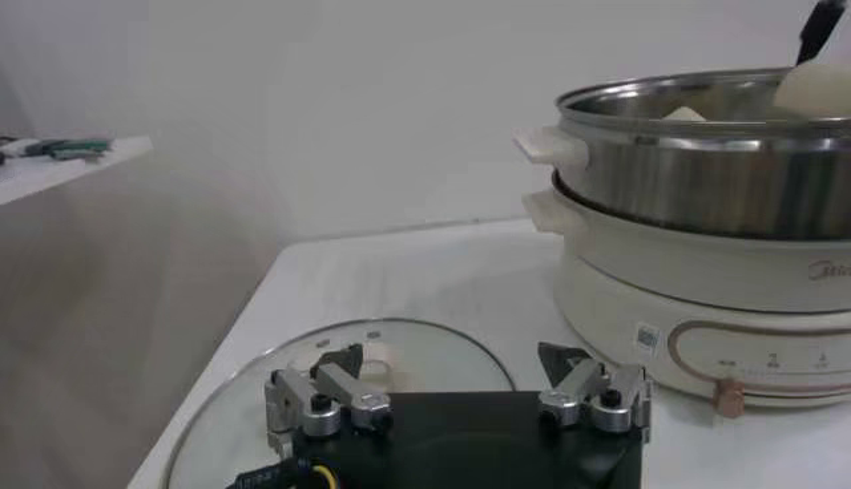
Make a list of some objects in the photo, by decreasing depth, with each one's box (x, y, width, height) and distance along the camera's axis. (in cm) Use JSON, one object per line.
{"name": "glass lid", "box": [165, 319, 350, 170], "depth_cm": 35.6}
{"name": "white electric cooker", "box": [515, 70, 336, 346], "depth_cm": 28.0}

